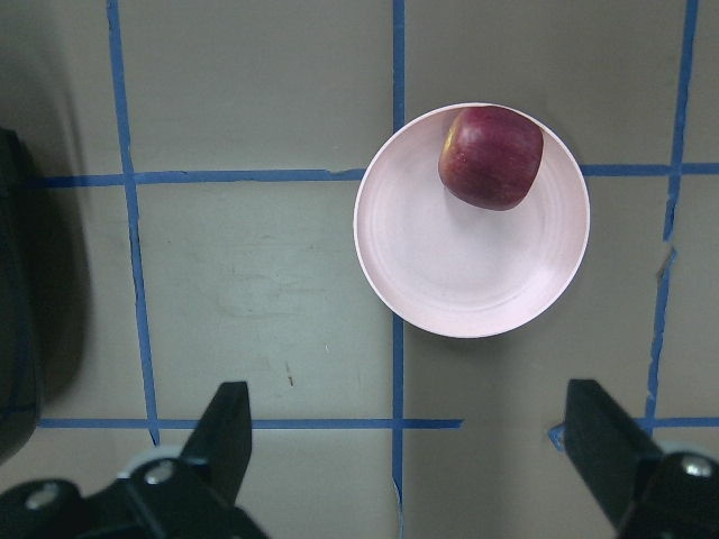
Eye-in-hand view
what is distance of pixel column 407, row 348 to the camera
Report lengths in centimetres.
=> 49.4
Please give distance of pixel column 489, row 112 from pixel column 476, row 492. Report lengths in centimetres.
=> 36.4
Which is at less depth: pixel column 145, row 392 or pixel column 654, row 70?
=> pixel column 654, row 70
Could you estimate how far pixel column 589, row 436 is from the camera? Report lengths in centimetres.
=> 12.9
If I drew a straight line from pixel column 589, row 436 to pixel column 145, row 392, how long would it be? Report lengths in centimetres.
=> 47.2
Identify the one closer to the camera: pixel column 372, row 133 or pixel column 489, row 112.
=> pixel column 489, row 112
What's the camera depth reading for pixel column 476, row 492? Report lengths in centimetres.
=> 52.2
